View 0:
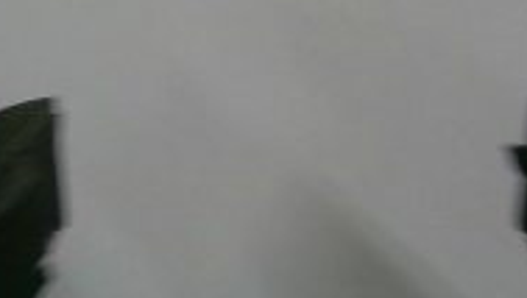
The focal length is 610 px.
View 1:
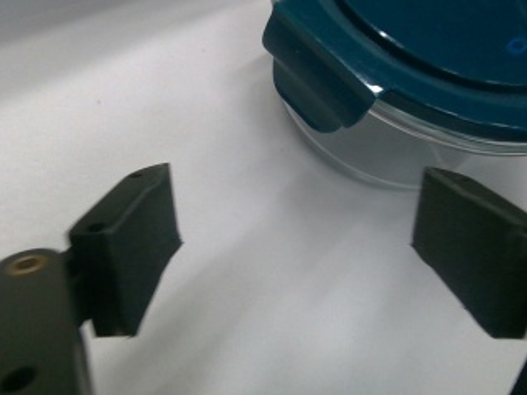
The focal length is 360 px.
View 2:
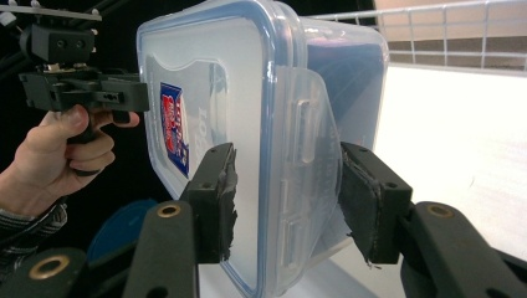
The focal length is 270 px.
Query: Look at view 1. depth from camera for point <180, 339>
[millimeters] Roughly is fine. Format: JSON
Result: {"value_mm": 126}
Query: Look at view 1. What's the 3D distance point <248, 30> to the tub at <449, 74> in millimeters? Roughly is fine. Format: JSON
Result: {"value_mm": 140}
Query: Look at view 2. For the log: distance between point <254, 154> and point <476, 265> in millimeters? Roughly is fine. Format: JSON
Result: {"value_mm": 64}
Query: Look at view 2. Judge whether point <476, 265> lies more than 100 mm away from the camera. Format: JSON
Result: {"value": false}
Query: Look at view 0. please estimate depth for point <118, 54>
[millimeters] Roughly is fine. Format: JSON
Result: {"value_mm": 178}
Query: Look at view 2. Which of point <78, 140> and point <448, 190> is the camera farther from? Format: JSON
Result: {"value": "point <448, 190>"}
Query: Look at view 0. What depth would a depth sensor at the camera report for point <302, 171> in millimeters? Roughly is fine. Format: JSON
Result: {"value_mm": 158}
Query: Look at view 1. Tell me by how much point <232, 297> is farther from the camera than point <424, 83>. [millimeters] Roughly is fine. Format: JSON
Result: {"value_mm": 23}
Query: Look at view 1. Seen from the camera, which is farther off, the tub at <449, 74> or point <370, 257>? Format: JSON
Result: {"value": "point <370, 257>"}
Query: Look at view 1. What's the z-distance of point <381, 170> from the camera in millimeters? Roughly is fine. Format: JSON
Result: {"value_mm": 178}
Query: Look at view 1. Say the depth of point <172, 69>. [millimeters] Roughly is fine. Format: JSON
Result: {"value_mm": 192}
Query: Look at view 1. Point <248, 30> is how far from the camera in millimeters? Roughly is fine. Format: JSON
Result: {"value_mm": 220}
